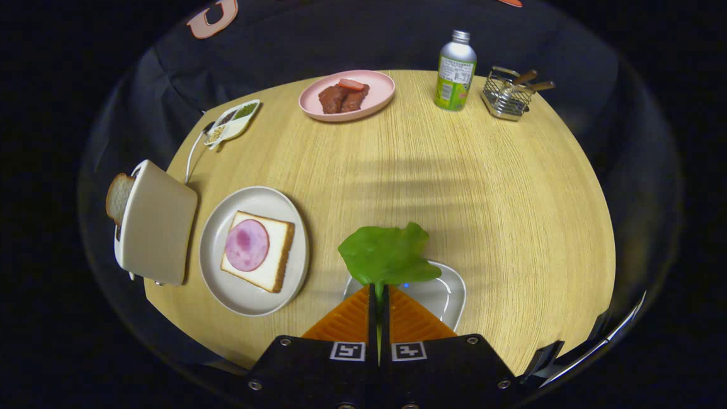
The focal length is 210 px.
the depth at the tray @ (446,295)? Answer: approximately 20.2 centimeters
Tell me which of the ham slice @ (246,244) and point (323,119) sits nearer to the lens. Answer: the ham slice @ (246,244)
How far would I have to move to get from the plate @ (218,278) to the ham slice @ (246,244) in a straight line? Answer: approximately 9.5 centimeters
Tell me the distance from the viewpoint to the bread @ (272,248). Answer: approximately 24.3 centimeters
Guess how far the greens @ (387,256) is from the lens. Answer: approximately 16.0 centimeters
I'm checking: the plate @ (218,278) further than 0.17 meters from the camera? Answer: yes
